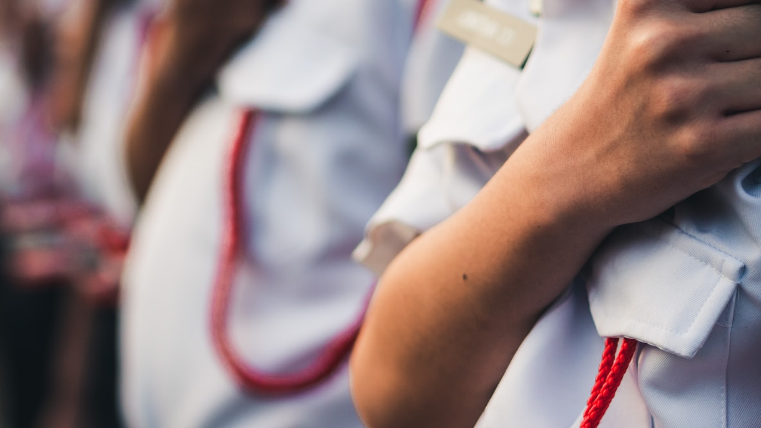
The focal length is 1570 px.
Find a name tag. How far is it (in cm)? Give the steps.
Position in the image: (488, 29)
Edge pixels: (446, 10), (531, 48)
Size in the image = √((531 − 446)² + (48 − 10)²) = 93 px
Real size ≈ 4.9 cm
Distance = focal length × real size ÷ size in the image = 1570 × 4.9 ÷ 93 = 82.7 cm
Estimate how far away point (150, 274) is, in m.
1.088
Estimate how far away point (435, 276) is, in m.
0.745
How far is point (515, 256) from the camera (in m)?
0.700
